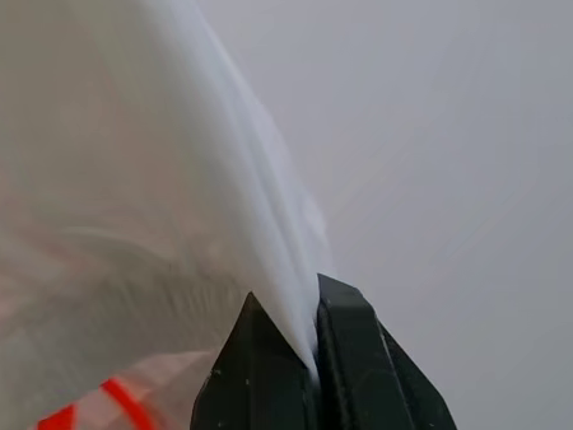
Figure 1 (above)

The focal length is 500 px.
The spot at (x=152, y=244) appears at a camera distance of 4 in.
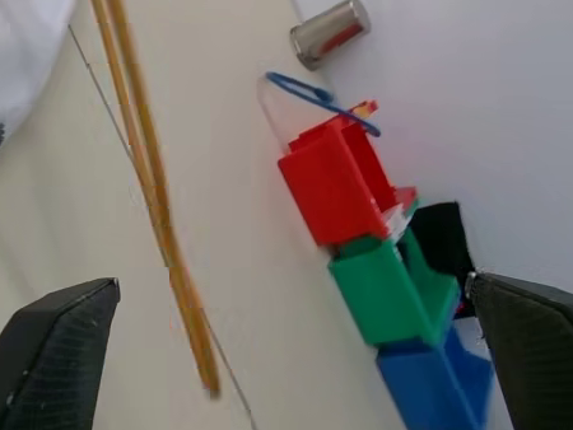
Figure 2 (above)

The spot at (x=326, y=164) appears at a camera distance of 20 in.
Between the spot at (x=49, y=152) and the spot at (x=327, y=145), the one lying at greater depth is the spot at (x=327, y=145).
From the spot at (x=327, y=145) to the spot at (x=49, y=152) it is 11 in.
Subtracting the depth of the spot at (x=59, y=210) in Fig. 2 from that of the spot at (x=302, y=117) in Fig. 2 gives 13 in.
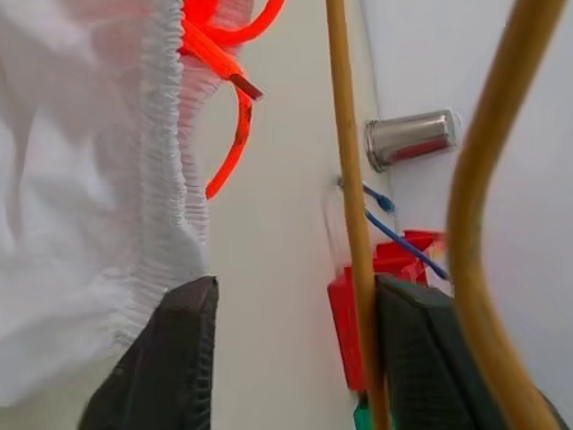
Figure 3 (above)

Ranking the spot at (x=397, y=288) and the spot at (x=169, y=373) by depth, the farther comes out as the spot at (x=397, y=288).
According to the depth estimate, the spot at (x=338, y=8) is 4 in from the camera.
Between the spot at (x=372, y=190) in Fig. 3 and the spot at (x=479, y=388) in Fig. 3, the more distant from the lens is the spot at (x=372, y=190) in Fig. 3.
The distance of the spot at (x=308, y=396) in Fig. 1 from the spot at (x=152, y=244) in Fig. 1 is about 2 in.
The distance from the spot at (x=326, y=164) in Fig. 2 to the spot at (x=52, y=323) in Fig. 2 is 17 in.
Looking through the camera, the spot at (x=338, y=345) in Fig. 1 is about 3 in away.
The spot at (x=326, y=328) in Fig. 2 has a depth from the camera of 20 in.
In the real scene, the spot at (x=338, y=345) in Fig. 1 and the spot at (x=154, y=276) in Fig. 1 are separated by 2 in, point to point.
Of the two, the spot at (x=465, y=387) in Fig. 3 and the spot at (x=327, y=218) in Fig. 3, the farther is the spot at (x=327, y=218) in Fig. 3.
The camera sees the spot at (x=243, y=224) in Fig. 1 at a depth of 3 in.
